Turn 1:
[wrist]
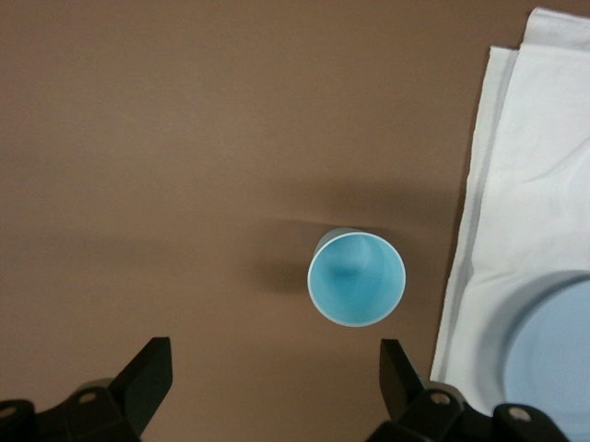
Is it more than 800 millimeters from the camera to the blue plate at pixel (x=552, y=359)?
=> No.
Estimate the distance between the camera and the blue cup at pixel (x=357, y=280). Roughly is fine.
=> ~361 millimeters.
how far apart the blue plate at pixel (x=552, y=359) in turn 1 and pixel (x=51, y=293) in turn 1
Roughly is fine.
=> ~525 millimeters.
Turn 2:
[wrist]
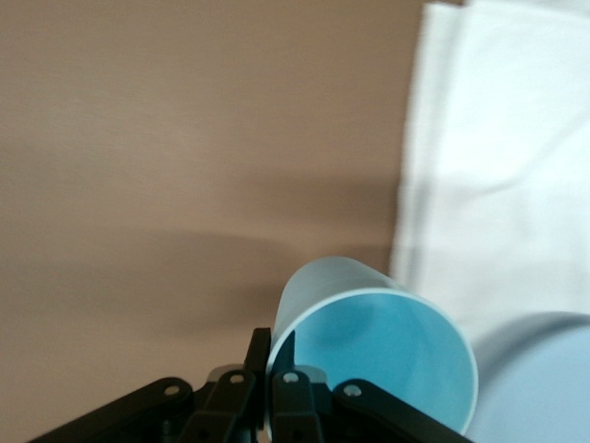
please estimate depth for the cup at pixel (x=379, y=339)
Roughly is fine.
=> ~203 millimeters.
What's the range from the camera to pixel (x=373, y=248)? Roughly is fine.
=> ~266 millimeters.
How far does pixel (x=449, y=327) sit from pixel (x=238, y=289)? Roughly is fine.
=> ~155 millimeters.
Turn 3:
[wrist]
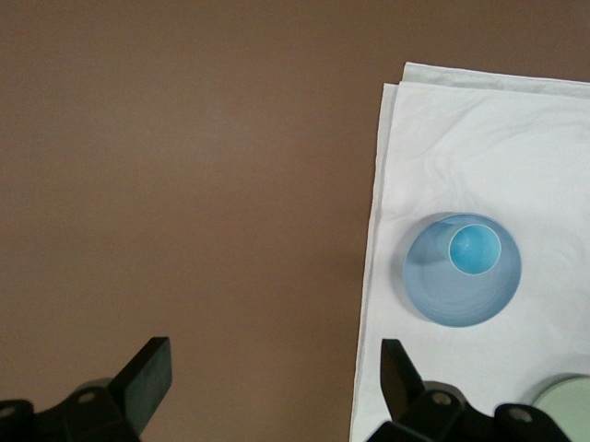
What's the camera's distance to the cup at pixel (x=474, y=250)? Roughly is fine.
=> ~578 millimeters.
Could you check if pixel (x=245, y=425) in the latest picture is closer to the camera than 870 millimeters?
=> Yes.
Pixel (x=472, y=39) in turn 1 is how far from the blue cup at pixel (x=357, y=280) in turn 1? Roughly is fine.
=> ~253 millimeters.
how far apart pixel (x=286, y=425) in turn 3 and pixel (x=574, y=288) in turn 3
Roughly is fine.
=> ~578 millimeters.
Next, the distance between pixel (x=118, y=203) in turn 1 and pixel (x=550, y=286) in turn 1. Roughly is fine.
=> ~444 millimeters.
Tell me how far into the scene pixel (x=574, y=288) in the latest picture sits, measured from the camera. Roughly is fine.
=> ~620 millimeters.
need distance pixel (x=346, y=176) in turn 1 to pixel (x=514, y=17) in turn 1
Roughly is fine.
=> ~211 millimeters.
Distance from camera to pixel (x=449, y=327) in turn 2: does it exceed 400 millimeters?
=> No.
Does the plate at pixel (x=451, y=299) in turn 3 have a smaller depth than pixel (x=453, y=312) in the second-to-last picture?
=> No.
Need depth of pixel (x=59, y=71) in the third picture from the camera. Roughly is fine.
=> ~596 millimeters.
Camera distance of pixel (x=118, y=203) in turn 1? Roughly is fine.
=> ~349 millimeters.
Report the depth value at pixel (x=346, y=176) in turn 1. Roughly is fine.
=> ~348 millimeters.
